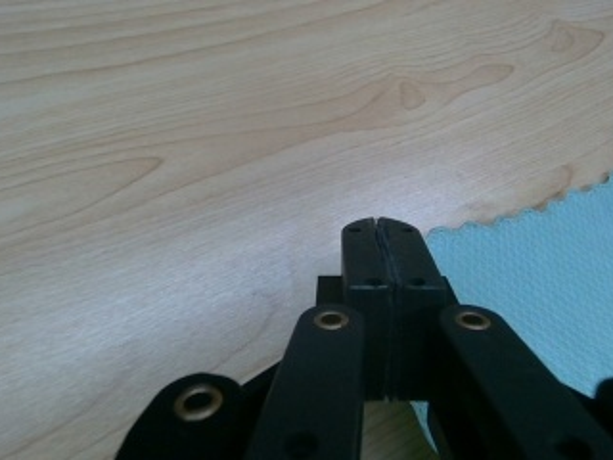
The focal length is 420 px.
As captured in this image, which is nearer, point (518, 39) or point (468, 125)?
point (468, 125)

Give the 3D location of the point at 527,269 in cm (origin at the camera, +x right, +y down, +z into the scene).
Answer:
(8.0, 1.4, 14.5)

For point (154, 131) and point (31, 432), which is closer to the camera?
point (31, 432)

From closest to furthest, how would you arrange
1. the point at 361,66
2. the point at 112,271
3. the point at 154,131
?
the point at 112,271 → the point at 154,131 → the point at 361,66

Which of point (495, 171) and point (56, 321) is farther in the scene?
point (495, 171)

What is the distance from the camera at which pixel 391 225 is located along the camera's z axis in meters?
0.110

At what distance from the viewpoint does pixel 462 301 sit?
13.4cm

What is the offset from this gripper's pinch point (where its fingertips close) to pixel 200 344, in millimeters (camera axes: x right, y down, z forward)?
(-49, 26, 14)

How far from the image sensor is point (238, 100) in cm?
16.9

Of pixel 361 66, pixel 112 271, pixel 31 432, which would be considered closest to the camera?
pixel 31 432

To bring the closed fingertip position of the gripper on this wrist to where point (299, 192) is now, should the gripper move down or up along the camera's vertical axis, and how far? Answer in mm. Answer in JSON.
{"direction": "up", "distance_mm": 21}

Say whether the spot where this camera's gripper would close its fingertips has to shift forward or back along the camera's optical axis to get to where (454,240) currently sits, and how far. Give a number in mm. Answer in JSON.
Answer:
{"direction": "forward", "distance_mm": 36}

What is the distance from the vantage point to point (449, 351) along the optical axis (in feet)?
0.221

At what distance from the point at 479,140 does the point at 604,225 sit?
5.9 cm

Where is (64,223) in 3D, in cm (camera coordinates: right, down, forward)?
(-7.8, -0.2, 14.0)

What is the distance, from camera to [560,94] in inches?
7.33

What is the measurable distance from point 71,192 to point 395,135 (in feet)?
0.394

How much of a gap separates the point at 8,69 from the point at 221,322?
0.426 ft

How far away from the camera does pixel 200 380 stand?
64 mm

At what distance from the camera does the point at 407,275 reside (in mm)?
84

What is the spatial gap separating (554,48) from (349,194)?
0.142 m

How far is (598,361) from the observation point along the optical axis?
0.433 ft

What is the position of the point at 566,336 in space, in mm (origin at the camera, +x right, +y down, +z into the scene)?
(89, 36, 135)

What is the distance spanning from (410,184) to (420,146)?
0.020 m

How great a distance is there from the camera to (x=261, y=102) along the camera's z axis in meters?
0.169

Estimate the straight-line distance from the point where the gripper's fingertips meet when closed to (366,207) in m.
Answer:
0.042

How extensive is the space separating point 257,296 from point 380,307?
0.061 metres
